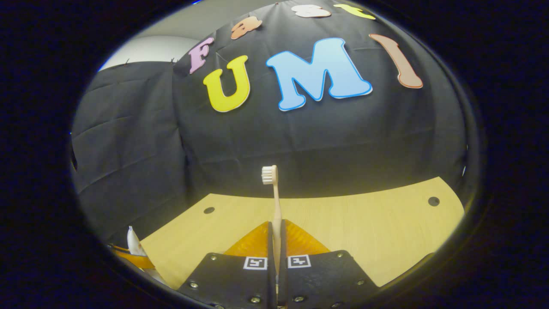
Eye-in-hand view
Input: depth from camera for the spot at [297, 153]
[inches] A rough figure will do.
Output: 21 inches
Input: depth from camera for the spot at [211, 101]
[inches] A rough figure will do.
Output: 25 inches
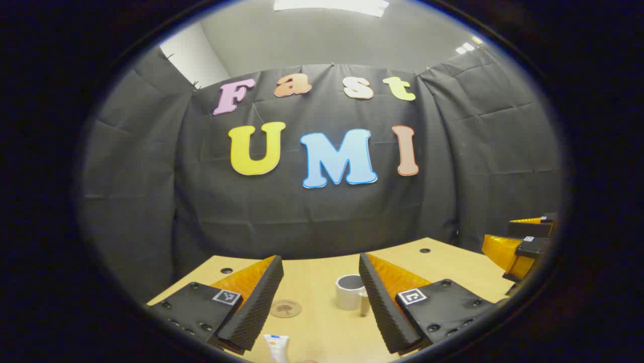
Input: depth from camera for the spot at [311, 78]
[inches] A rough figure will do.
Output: 38 inches
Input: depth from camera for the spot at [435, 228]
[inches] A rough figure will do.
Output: 36 inches
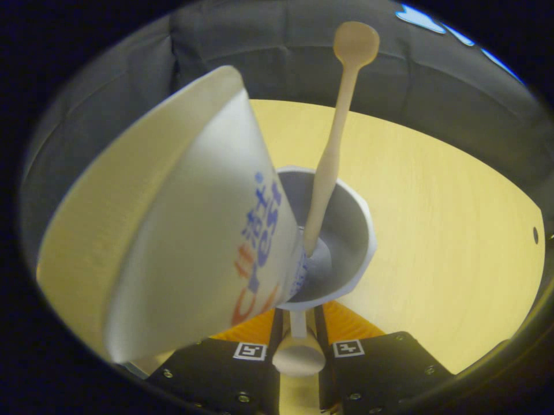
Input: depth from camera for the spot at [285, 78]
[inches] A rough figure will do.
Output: 16 inches
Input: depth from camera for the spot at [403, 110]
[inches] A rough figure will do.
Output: 12 inches
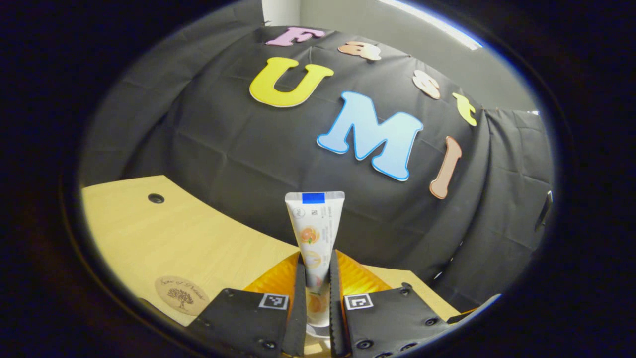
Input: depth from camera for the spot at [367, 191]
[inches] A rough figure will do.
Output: 26 inches
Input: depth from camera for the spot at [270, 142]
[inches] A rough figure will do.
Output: 25 inches
